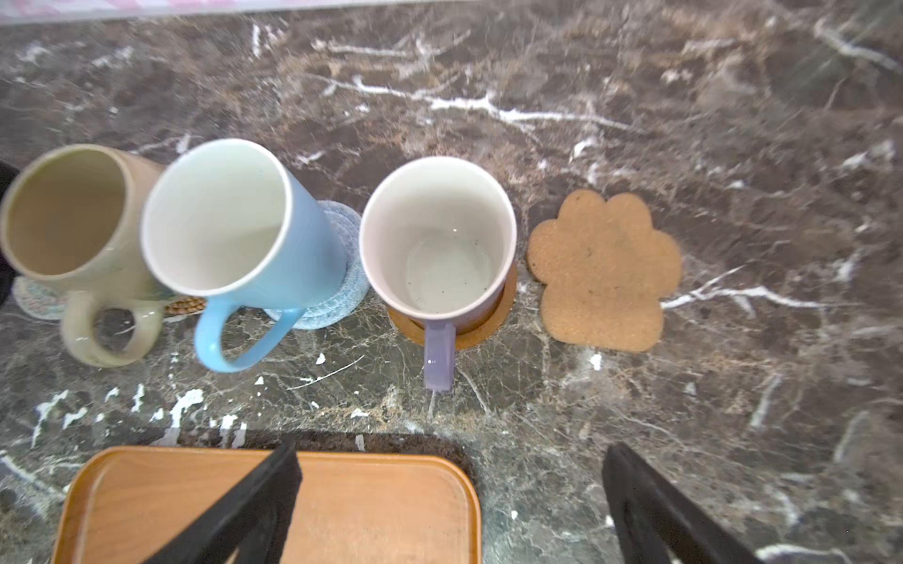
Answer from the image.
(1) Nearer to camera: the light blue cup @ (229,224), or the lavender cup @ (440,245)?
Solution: The light blue cup, I think.
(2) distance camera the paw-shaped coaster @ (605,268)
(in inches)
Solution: The depth is 9.8 in.
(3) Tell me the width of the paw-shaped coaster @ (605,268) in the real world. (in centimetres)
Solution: About 11.8 cm across.
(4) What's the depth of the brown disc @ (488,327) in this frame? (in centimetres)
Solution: 24.3 cm or so.
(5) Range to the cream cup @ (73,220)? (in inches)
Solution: I'd say 8.8 in.
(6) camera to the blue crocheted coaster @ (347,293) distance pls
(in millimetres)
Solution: The blue crocheted coaster @ (347,293) sits about 262 mm away.
